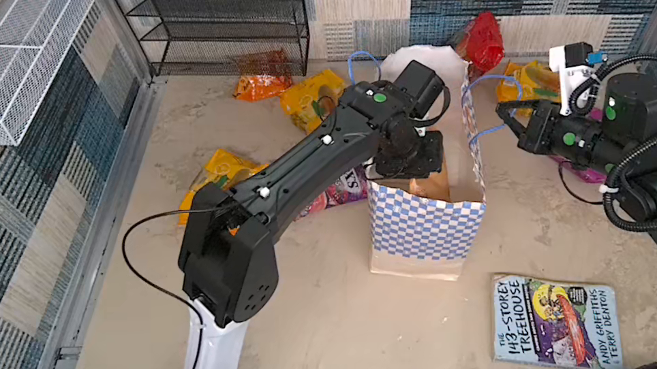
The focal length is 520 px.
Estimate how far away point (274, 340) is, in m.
0.841
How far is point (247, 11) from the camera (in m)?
1.160
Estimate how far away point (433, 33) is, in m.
1.235
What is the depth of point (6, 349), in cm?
78.6
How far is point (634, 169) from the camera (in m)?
0.553
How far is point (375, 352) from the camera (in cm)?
82.7
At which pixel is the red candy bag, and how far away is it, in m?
(484, 41), 1.103 m
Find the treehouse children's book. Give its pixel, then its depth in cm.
(549, 323), 82.9 cm
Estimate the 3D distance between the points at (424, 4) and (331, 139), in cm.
66.3
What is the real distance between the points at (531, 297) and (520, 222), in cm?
15.9
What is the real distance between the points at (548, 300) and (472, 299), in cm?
12.3
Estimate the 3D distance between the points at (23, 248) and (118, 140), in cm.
35.7
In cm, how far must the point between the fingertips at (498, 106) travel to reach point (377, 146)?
20.8
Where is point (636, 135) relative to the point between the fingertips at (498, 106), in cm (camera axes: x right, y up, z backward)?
10.3, -3.3, 18.3
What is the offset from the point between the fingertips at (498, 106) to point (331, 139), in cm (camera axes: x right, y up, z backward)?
-22.4, -3.9, 15.3
